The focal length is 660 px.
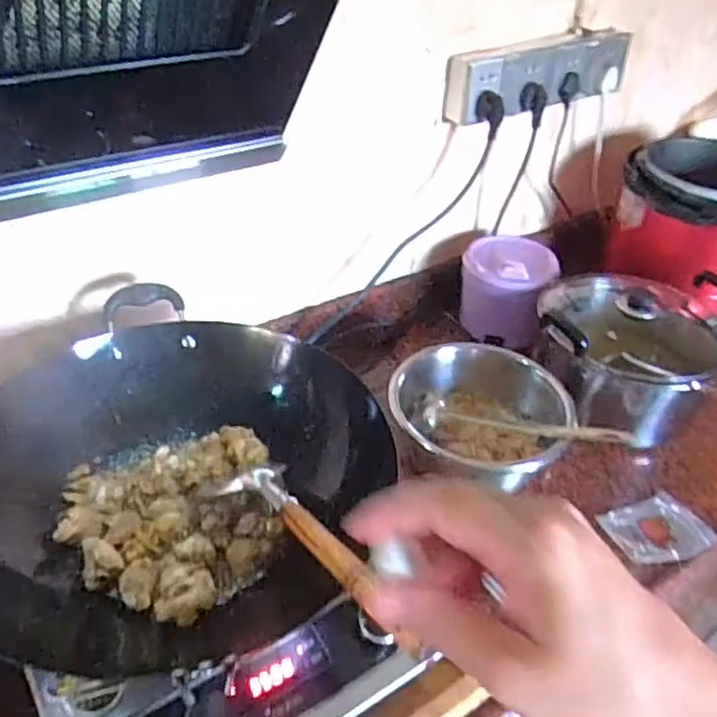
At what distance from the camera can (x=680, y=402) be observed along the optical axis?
910mm

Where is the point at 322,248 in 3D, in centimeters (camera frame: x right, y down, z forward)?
(-5.7, -17.3, 103.3)

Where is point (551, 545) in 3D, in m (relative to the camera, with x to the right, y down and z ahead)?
(0.071, 0.069, 0.242)

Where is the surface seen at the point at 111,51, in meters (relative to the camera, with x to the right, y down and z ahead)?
(-0.210, -0.262, 0.560)

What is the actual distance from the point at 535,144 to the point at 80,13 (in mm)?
789

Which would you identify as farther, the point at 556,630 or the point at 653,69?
the point at 653,69

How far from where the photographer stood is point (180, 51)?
0.593 m

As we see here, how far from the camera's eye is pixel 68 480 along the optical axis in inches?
26.85

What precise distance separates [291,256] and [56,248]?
0.334 meters

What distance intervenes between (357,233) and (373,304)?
139 millimetres

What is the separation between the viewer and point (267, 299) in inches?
39.37

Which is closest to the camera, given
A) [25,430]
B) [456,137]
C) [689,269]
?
[25,430]

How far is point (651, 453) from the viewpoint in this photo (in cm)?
96.3

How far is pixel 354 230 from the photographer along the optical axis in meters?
1.036

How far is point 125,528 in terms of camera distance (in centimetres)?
64.5

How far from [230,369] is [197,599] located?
0.932ft

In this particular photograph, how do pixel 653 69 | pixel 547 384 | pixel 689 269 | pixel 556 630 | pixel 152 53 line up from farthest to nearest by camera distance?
pixel 653 69, pixel 689 269, pixel 547 384, pixel 152 53, pixel 556 630

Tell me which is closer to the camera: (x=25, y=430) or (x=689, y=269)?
(x=25, y=430)

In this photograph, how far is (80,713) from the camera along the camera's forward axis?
1.703 feet

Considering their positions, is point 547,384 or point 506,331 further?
point 506,331

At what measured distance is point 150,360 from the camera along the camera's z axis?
0.768 metres

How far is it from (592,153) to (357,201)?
1.486 ft

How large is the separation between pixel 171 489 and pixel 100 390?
0.534 feet
